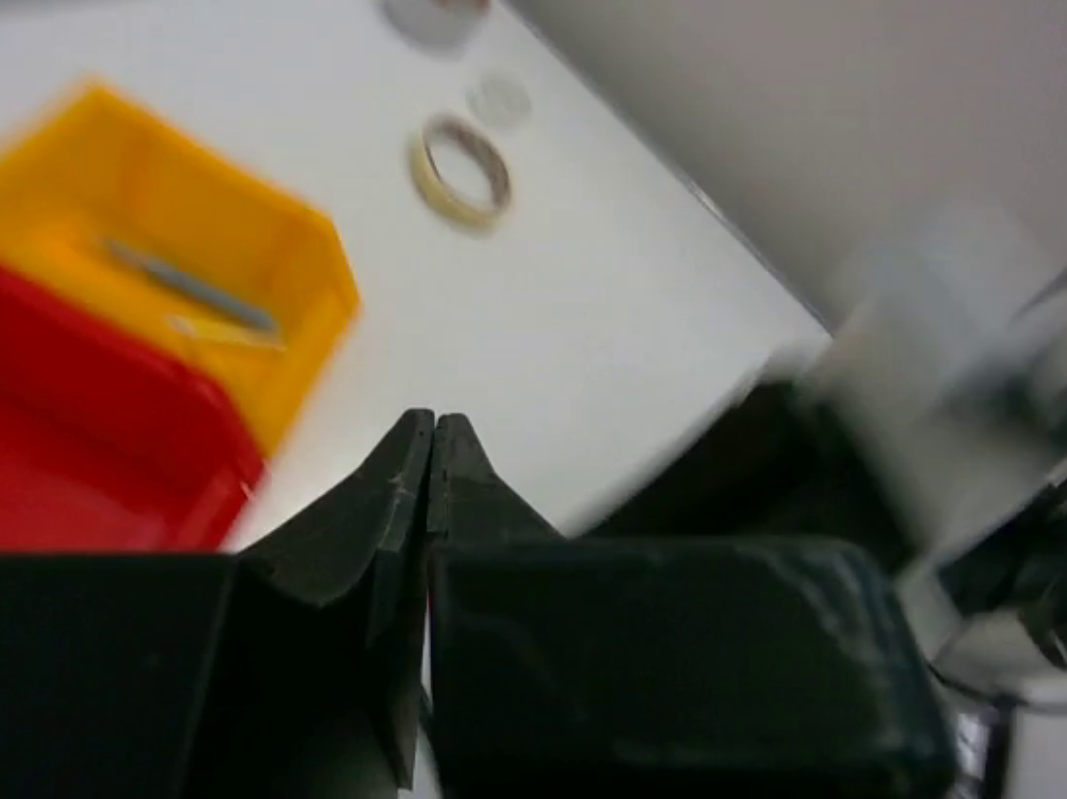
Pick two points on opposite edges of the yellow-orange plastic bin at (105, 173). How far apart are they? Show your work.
True size ≈ 17.4 cm
Edge pixels: (17, 143), (327, 357)
Size in the image = √((327 - 17)² + (357 - 143)²) = 377 px
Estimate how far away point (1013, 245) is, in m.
0.689
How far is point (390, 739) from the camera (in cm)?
7.2
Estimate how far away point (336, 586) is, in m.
0.065
